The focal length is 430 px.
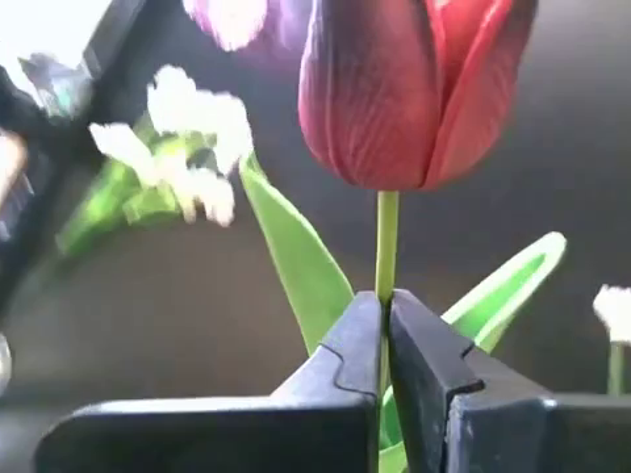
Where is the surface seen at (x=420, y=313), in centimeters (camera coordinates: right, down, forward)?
(2.2, 1.6, 8.8)

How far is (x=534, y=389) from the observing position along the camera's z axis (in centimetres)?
5.8

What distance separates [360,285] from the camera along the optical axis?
11.49 inches

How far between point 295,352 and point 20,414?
34.3 centimetres

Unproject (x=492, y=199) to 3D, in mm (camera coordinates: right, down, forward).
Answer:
(110, -23, 257)

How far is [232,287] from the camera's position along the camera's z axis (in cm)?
35.1

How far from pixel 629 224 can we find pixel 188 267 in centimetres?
32.7

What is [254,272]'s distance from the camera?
1.124ft

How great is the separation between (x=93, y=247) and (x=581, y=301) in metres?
0.446

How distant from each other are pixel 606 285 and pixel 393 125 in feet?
0.658

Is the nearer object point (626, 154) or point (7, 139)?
point (626, 154)

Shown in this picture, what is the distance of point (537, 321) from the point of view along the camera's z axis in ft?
0.753

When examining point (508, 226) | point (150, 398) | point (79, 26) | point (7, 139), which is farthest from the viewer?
point (79, 26)

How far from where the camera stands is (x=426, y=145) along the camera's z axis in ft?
0.273

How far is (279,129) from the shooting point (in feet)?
1.193

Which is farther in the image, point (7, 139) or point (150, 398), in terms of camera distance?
point (7, 139)

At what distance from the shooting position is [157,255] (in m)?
0.408
